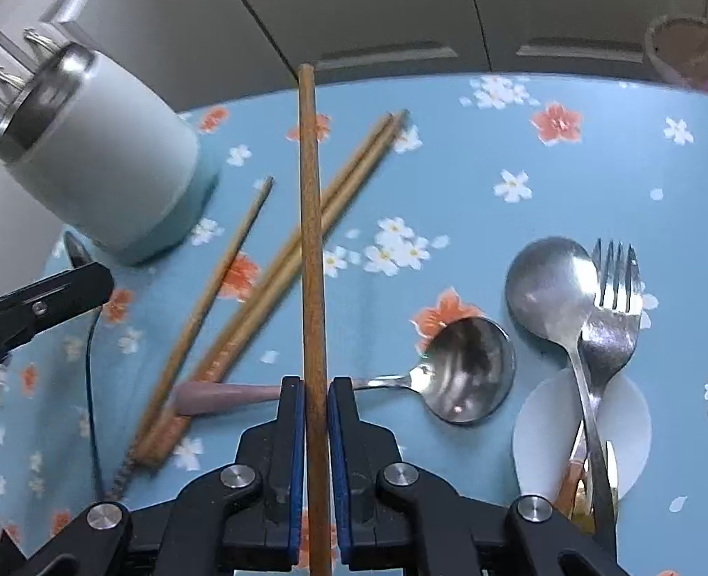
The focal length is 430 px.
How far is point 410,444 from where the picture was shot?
16.4cm

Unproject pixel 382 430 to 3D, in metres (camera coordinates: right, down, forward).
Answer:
(0.007, 0.034, 0.099)

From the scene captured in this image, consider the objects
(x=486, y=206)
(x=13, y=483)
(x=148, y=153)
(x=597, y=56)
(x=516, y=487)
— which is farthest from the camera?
(x=597, y=56)

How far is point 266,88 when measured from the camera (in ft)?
2.839

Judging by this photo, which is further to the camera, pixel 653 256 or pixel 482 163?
pixel 482 163

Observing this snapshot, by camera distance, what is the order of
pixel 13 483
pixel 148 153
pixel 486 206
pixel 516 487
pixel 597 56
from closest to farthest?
pixel 516 487 → pixel 486 206 → pixel 148 153 → pixel 13 483 → pixel 597 56

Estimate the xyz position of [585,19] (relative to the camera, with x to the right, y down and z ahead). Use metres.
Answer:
(0.441, -0.482, 0.593)

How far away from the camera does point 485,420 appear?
15.8 cm

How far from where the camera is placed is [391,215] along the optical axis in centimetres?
21.0

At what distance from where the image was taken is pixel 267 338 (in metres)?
0.207

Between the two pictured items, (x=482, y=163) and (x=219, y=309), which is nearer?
(x=482, y=163)

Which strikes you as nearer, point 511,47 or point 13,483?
point 13,483

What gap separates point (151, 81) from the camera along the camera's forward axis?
58.4 centimetres

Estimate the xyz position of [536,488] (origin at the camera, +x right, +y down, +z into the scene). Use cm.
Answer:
(7.0, 7.4, 13.9)

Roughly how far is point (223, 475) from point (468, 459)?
0.355 ft

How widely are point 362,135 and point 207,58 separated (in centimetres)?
62.5

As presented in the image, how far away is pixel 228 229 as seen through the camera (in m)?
0.247

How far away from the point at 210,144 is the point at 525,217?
225mm

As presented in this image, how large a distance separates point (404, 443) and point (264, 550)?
0.108 m

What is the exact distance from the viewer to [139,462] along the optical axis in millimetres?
202

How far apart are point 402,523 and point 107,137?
8.70 inches

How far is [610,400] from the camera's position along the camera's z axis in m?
0.138

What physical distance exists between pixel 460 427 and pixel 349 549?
10.2 cm
